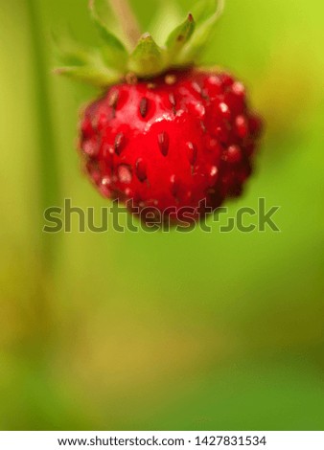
In three-dimensional space, how far apart are the spot at [280, 89] and the ripe red fruit at [171, 142]?

approx. 0.015 m

What's the distance to the ripe red fruit at [171, 142] from the camera position?

approx. 0.067 m

What's the range from the camera to the small green leaf at [89, 75]?

approx. 0.069 m

Give me the range from the camera to the spot at [280, 89].

approx. 0.078 m

